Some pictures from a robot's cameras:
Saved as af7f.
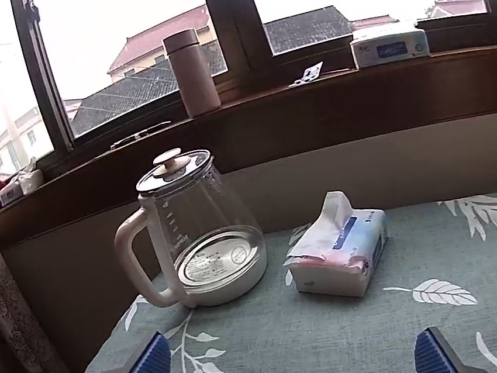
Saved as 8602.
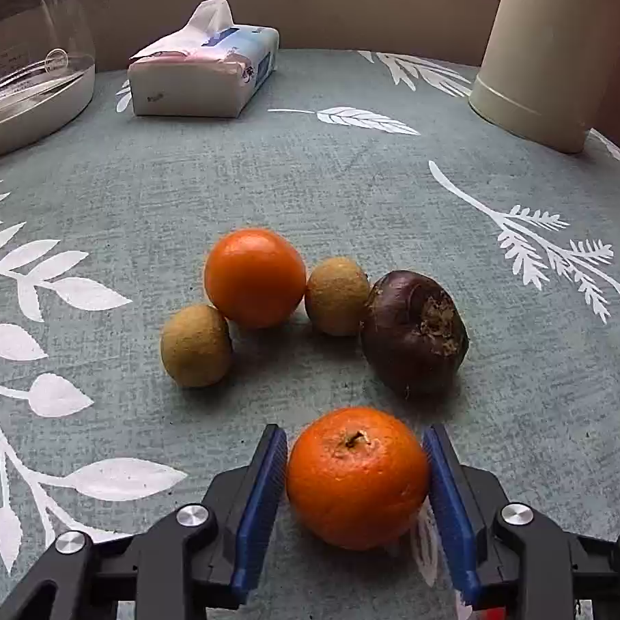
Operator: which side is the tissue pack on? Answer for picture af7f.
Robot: right
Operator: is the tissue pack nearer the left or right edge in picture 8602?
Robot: left
